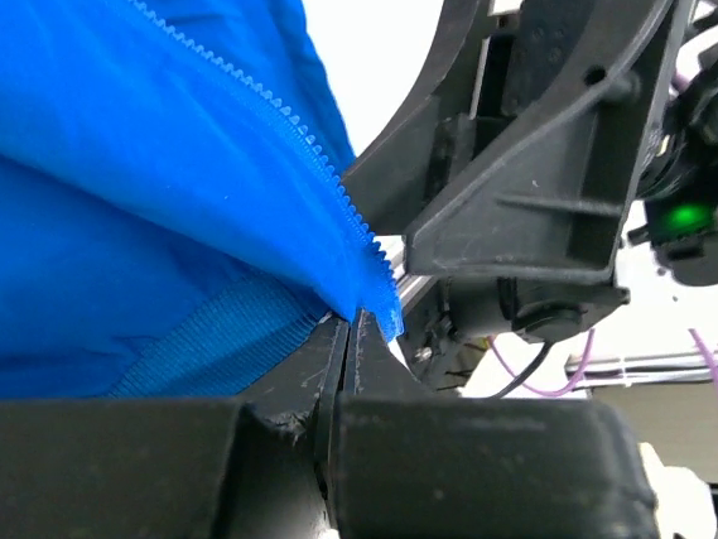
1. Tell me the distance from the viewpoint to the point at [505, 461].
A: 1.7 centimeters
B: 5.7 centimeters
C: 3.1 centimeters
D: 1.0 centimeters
C
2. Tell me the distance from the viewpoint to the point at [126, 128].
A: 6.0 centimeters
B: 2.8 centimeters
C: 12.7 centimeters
C
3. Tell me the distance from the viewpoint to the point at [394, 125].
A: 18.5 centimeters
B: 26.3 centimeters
A
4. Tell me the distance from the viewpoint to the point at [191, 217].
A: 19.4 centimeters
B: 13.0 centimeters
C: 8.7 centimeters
B
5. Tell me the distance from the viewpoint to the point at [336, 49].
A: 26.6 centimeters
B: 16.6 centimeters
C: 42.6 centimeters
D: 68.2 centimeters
C
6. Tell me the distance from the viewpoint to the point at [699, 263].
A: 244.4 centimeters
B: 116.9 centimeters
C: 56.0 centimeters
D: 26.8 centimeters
D
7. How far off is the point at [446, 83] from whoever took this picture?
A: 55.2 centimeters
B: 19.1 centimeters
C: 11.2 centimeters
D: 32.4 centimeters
B
